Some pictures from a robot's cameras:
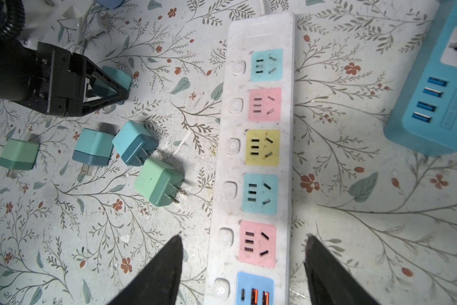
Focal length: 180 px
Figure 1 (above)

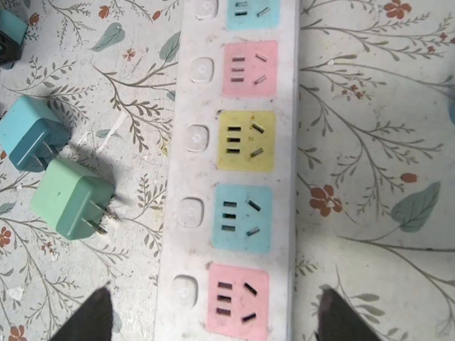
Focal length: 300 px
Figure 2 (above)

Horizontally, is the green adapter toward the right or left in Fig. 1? left
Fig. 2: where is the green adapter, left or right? left
